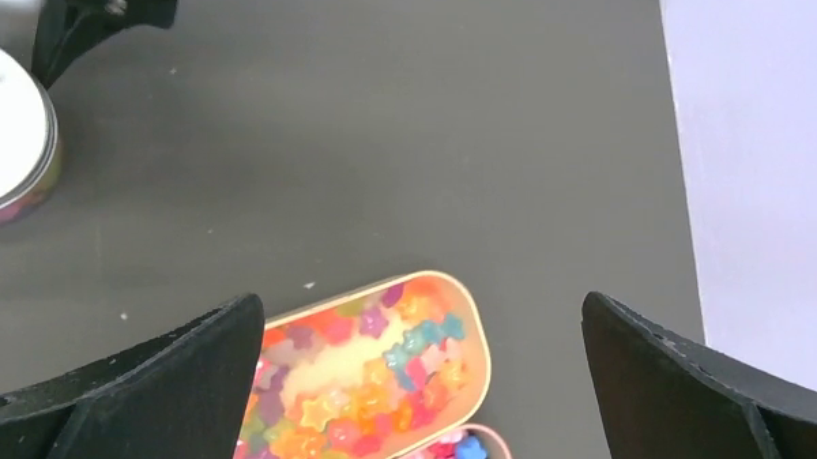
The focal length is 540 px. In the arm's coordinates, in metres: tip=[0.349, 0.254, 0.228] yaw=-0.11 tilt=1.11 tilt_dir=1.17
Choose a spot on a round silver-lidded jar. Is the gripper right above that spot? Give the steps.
Round silver-lidded jar: at (29, 121)
Where the gripper would land: (251, 312)
Error right in the picture ≈ -0.113 m
Error up in the picture ≈ 0.079 m
Picture right, in the arm's axes = (cos(yaw), sin(yaw)) = (cos(-0.11), sin(-0.11)) = (0.994, -0.110)
Picture up, in the arm's axes = (-sin(yaw), cos(yaw)) = (0.110, 0.994)
Move = error right × picture right + error up × picture up = -0.113 × (0.994, -0.110) + 0.079 × (0.110, 0.994) = (-0.104, 0.091) m
New position = tip + move = (0.349, 0.254) + (-0.104, 0.091) = (0.245, 0.345) m
Length of the move = √((-0.104)² + 0.091²) = 0.138 m
Lined up (within 0.02 m)? 0.138 ≥ 0.02, so no
